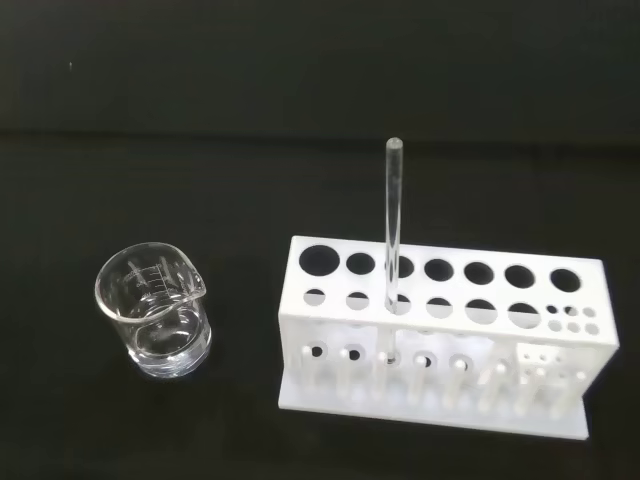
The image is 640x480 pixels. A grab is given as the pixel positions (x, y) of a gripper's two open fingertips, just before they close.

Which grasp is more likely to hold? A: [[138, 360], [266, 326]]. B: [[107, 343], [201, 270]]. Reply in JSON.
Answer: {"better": "B", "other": "slips"}

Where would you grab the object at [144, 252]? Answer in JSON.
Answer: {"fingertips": [[92, 328], [211, 278]]}

